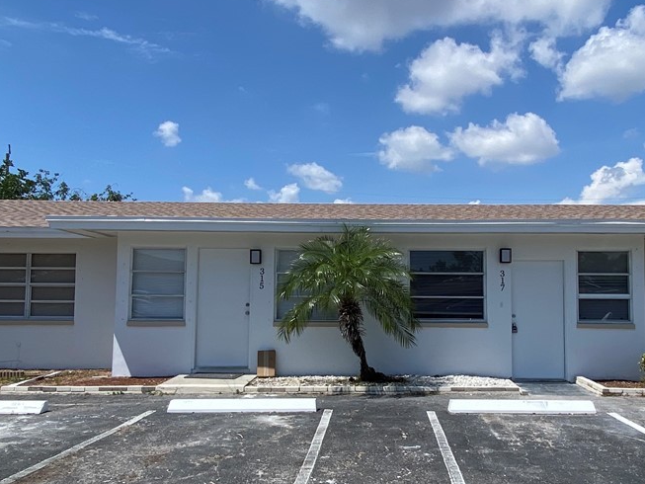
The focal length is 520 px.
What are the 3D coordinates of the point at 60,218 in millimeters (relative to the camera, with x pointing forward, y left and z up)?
(10565, 4866, 400)

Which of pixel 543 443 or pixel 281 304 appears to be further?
pixel 281 304

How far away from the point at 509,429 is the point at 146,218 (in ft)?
24.8

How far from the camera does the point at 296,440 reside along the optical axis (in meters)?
6.22

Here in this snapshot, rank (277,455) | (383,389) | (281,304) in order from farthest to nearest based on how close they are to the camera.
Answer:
(281,304) > (383,389) > (277,455)

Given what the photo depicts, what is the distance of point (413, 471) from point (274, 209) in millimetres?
8849

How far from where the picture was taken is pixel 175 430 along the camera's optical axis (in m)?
6.87

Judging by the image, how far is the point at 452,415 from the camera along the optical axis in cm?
727

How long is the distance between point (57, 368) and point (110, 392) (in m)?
3.17

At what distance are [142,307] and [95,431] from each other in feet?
14.6

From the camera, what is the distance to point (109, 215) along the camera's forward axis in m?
11.7

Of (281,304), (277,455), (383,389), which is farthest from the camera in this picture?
(281,304)

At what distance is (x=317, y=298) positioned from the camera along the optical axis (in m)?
9.16

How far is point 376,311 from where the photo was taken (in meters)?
9.32

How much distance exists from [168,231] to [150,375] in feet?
9.58

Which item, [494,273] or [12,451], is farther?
[494,273]

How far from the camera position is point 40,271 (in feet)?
40.7

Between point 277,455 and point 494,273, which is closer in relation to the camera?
point 277,455

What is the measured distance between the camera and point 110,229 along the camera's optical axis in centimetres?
1059

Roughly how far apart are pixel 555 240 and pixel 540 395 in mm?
3230

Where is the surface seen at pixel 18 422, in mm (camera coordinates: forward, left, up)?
(7499, 4072, -2465)

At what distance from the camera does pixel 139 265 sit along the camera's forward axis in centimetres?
1122

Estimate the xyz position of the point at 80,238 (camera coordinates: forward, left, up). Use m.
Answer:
(12.15, 5.21, 0.03)
